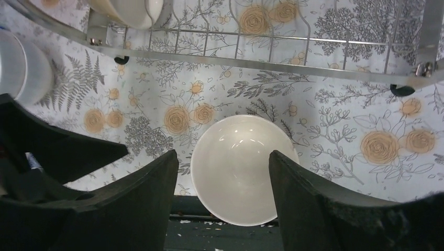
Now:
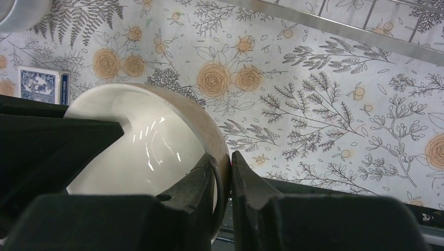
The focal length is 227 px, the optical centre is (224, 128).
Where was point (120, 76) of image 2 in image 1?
[105, 129]
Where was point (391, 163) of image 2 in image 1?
[335, 166]
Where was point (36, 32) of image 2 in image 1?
[42, 105]
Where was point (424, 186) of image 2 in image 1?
[370, 183]
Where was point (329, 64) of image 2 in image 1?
[263, 91]
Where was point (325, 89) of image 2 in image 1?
[265, 111]
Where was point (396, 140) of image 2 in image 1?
[334, 145]
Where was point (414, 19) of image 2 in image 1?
[319, 47]
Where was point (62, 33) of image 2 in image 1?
[61, 102]
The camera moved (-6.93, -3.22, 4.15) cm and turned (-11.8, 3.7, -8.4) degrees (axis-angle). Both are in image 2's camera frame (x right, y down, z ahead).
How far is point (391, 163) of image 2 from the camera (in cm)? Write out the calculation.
Same point in image 1: (335, 166)
Lens distortion: small
With the camera's turn undone = (335, 166) rotated by (11.8, -3.7, 8.4) degrees = (312, 133)
Parallax in x = 312 - 391 = -79 px
Pixels from centre = 312 - 224 = 88 px
Depth = (focal length × move right - pixels from centre × move ahead) / parallax = (227 × (-6.93) - 88 × 4.15) / (-79) = (-1573.11 - 365.2) / (-79) = -1938.31 / (-79) = 24.5 cm
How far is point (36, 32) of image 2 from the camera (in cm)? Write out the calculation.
Same point in image 1: (42, 105)
Lens distortion: small
With the camera's turn undone = (42, 105) rotated by (11.8, -3.7, 8.4) degrees = (14, 22)
Parallax in x = 14 - 36 = -22 px
Pixels from centre = 14 - 224 = -210 px
Depth = (focal length × move right - pixels from centre × move ahead) / parallax = (227 × (-6.93) - (-210) × 4.15) / (-22) = (-1573.11 - (-871.5)) / (-22) = -701.61 / (-22) = 31.9 cm
